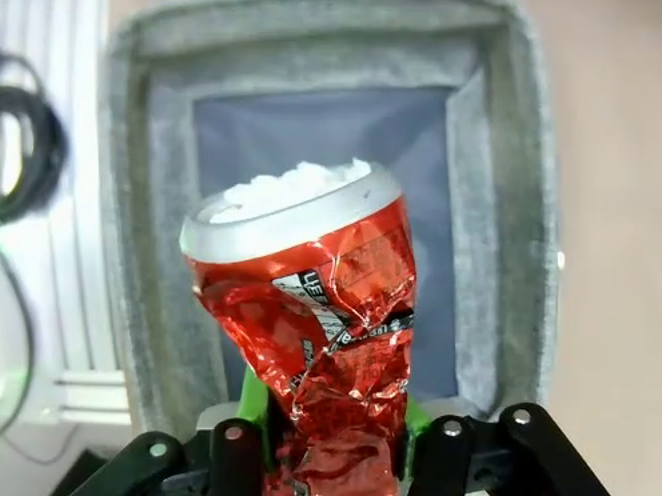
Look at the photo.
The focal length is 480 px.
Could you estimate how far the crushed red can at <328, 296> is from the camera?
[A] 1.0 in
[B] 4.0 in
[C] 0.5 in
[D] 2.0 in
[B]
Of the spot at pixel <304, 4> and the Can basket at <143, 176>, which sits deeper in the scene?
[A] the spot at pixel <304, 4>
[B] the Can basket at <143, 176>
[B]
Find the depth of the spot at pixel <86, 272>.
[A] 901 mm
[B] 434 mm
[B]
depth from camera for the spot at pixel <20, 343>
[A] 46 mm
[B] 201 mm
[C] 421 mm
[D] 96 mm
[C]
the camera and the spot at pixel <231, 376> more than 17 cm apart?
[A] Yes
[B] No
[A]
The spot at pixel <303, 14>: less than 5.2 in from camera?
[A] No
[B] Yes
[A]
